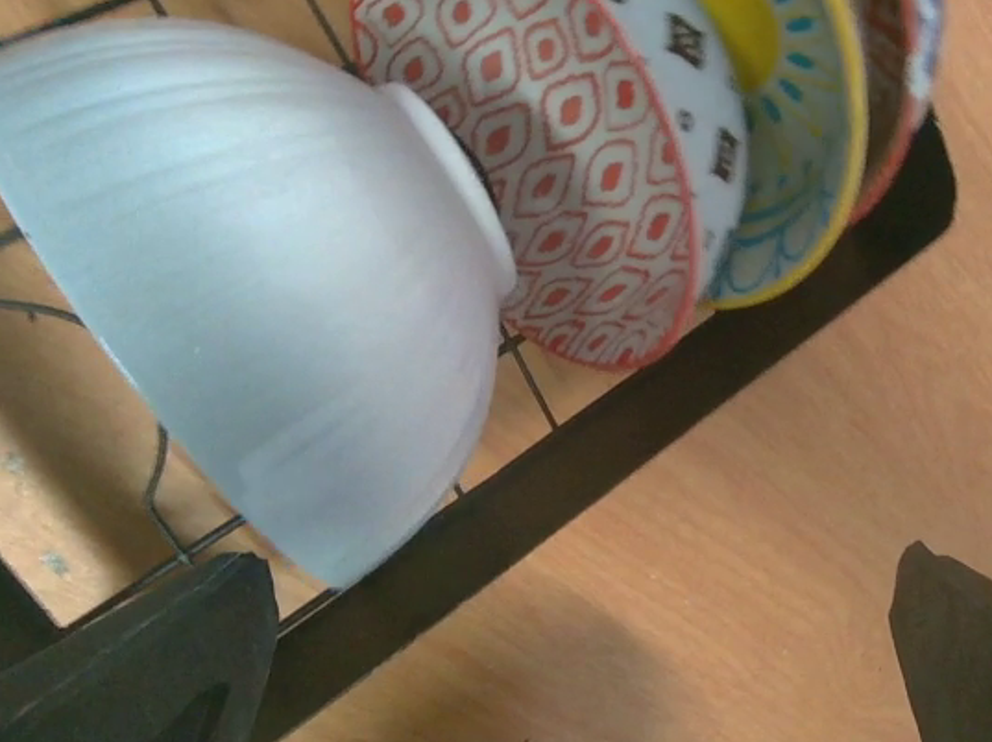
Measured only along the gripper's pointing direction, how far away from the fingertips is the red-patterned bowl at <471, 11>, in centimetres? 14.3 cm
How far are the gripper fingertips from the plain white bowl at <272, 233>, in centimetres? 6.8 cm
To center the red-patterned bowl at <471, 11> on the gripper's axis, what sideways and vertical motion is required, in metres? Left: 0.031 m / up: 0.066 m
